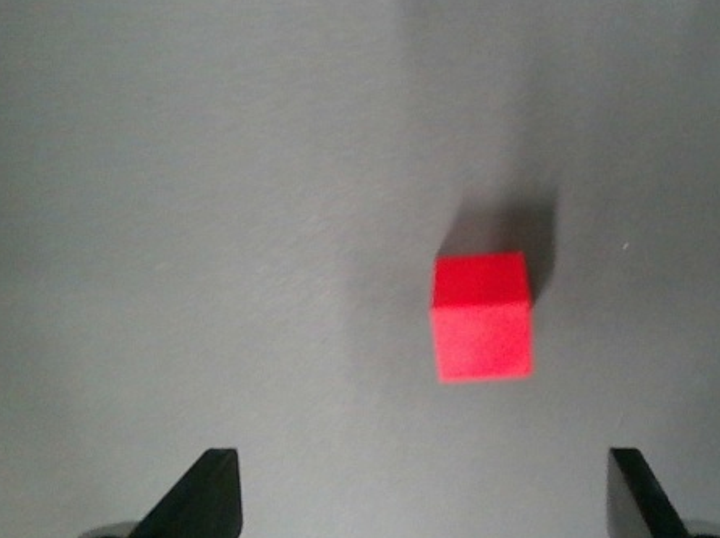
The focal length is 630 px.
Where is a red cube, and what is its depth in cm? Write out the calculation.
Pixel: (482, 293)
Opposite edges: (478, 256), (485, 378)
Size in the image = √((485 - 478)² + (378 - 256)²) = 122 px
Real size ≈ 4.8 cm
Depth = focal length · real size / size in the image = 630 · 4.8 / 122 = 24.8 cm
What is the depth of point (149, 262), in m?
0.260
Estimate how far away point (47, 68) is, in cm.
21.8
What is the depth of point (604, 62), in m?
0.216
